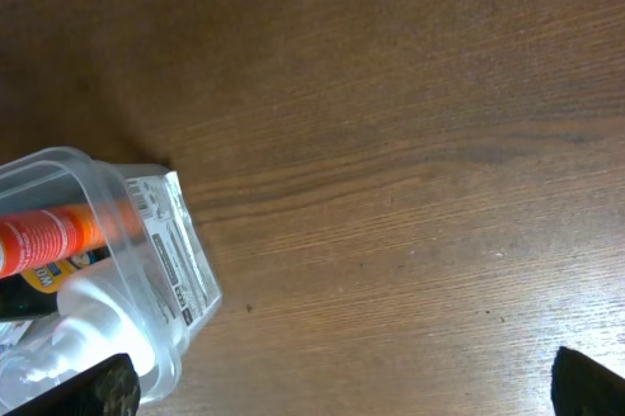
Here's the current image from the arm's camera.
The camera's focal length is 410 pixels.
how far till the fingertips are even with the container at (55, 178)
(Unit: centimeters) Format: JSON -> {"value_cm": 12}
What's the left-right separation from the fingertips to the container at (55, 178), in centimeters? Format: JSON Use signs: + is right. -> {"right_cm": -13}
